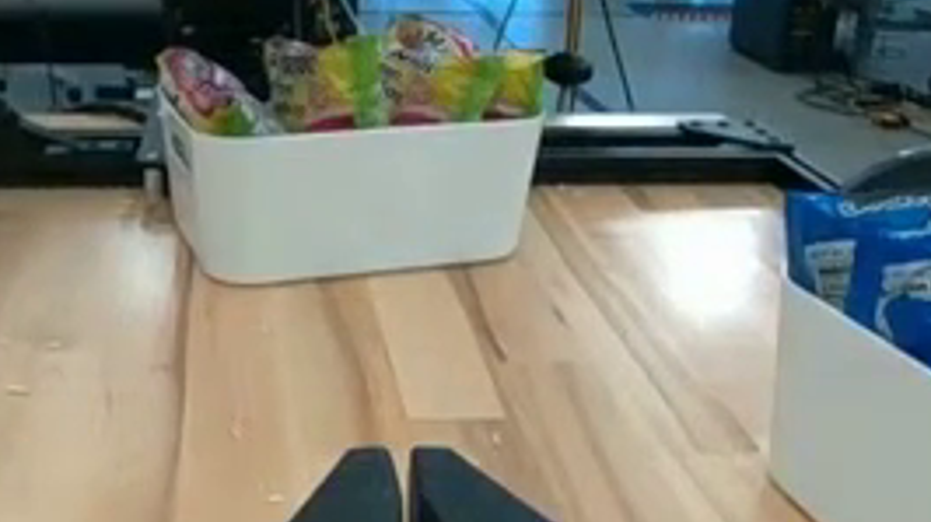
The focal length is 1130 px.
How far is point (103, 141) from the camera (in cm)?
75.8
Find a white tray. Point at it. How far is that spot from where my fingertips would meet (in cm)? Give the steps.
Where the fingertips would meet: at (410, 486), depth: about 10.9 cm
White tray: at (355, 201), depth: about 58.6 cm
Forward = object depth - fingertip depth = 58.6 - 10.9 = 47.7 cm
Right of the fingertips: about 1.8 cm
Down from the fingertips: about -6.6 cm
Total distance = sqrt(forward^2 + right^2 + down^2) = sqrt(47.7^2 + 1.8^2 + (-6.6)^2) = 48.2 cm
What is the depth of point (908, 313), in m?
0.350
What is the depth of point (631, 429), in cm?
46.3
